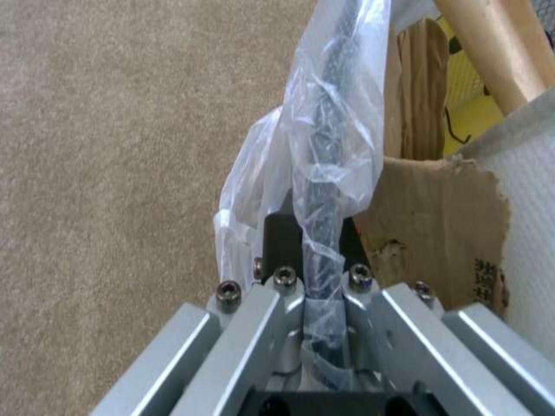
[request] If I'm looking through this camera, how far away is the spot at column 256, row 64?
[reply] ~438 millimeters
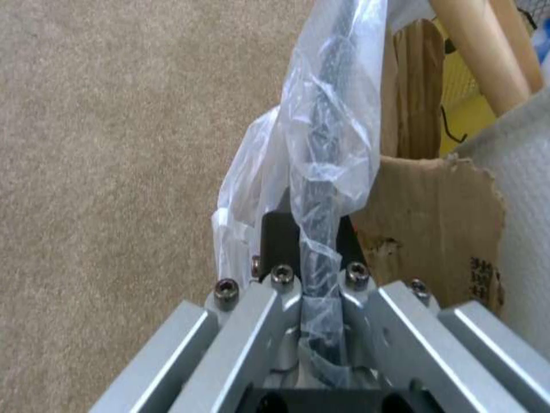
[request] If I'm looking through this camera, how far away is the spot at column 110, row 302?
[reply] ~321 millimeters
